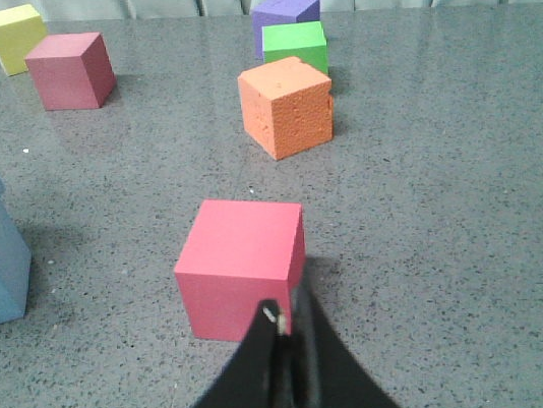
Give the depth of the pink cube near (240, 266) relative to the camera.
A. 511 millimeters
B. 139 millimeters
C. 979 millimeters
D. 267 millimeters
D
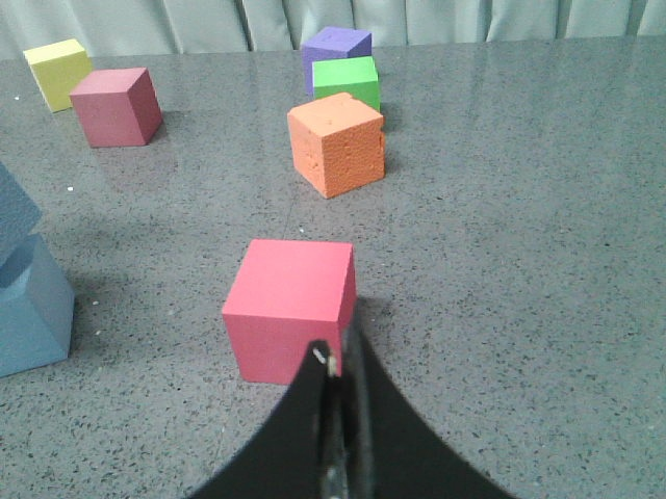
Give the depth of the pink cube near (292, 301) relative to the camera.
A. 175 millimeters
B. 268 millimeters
B
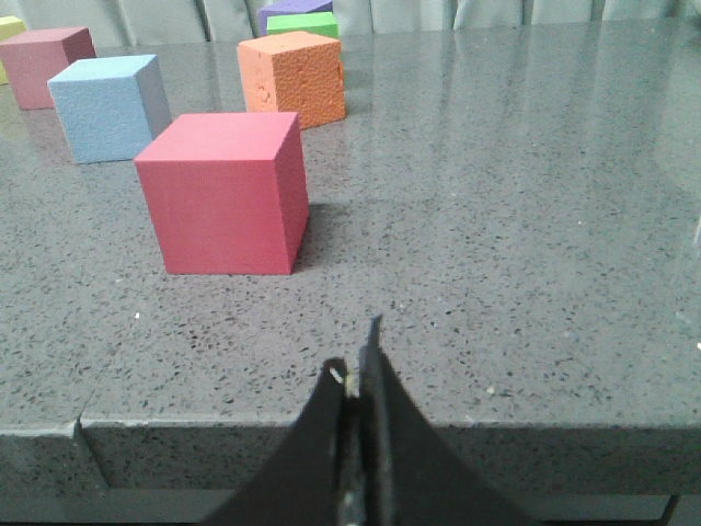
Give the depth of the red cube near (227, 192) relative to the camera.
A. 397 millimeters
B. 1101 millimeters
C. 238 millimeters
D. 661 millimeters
C
